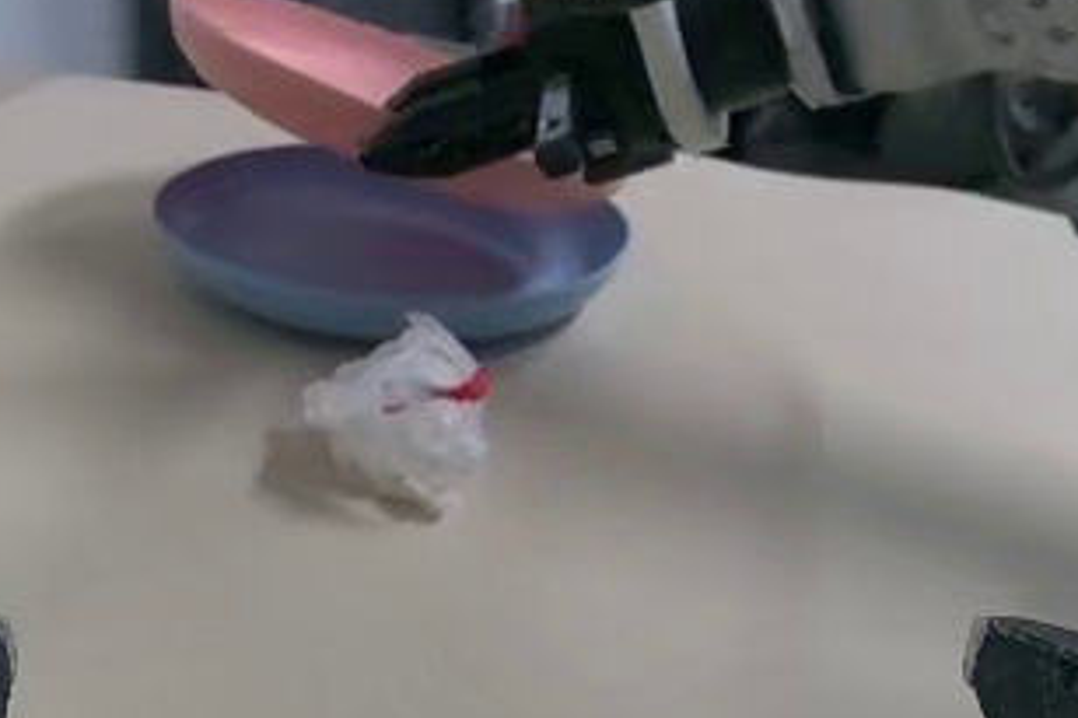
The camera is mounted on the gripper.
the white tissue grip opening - 4.9 cm
